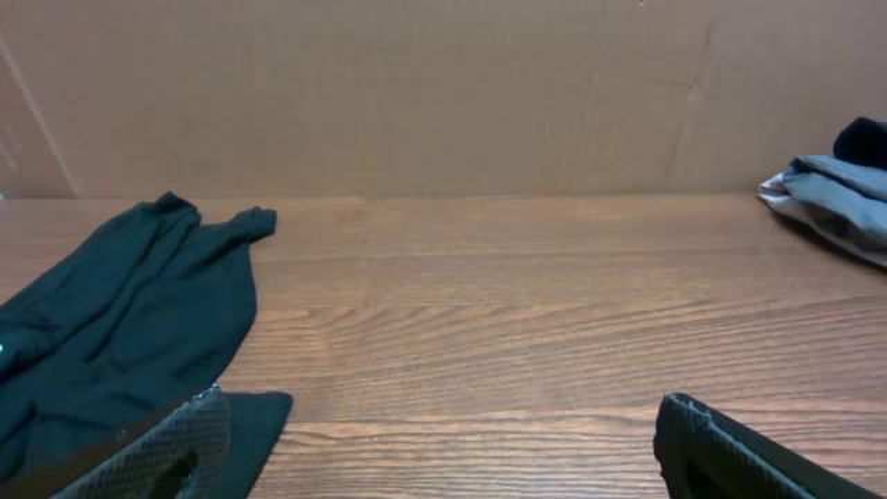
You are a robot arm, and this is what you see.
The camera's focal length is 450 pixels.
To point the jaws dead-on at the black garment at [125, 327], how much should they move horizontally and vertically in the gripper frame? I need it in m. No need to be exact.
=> You'd move 0.26 m left and 0.14 m down.
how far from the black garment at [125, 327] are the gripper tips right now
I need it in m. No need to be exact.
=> Close to 0.37 m.
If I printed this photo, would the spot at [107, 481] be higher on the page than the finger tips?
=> No.
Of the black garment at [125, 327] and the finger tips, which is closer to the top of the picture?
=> The black garment at [125, 327] is nearer the top of the picture than the finger tips.
